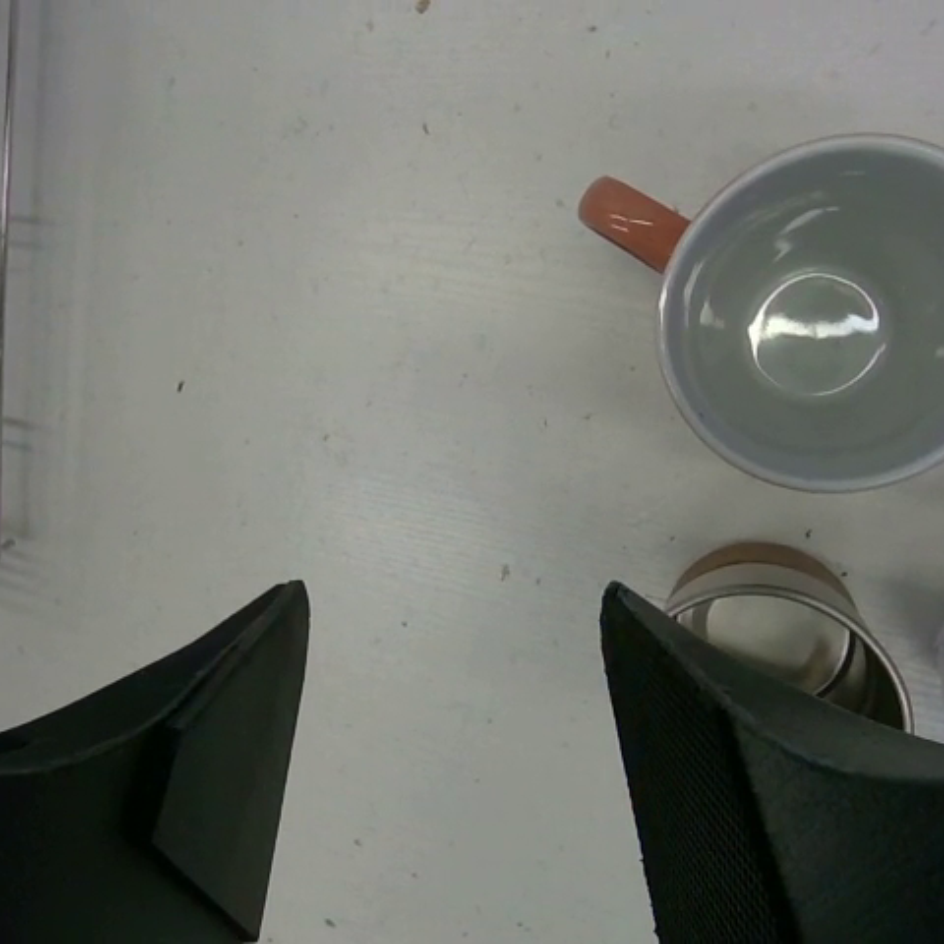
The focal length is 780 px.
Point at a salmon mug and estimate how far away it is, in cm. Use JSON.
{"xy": [854, 290], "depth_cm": 26.4}
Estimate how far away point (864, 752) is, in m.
0.074
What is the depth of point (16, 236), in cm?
40.4
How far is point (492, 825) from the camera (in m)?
0.346
